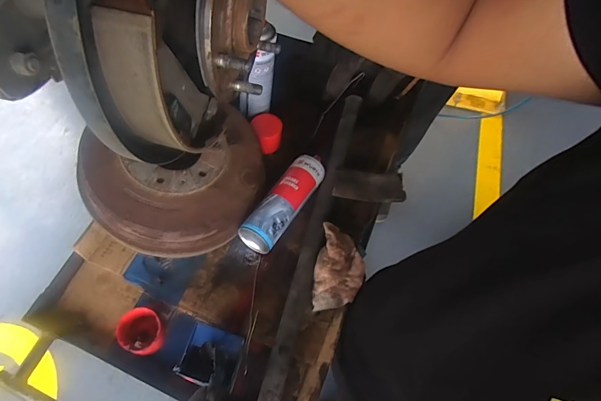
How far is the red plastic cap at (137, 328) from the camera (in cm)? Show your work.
Opposite edges: (114, 331), (165, 331)
Physical span ≈ 7.9 cm
Apparent span = 165 − 114 = 51 px
Focal length ≈ 360 px
Distance = focal length × physical span ÷ apparent span = 360 × 7.9 ÷ 51 = 55.8 cm
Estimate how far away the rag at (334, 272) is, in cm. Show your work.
Opposite edges: (333, 225), (314, 312)
Physical span ≈ 14.4 cm
Apparent span = √((333 − 314)² + (312 − 225)²) = 89 px
Distance = focal length × physical span ÷ apparent span = 360 × 14.4 ÷ 89 = 58.2 cm
